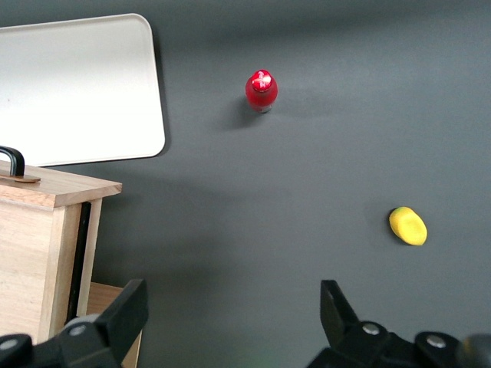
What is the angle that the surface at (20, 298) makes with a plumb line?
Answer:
83°
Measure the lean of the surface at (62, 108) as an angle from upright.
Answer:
90°
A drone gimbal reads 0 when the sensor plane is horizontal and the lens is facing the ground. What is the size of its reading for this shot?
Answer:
7°
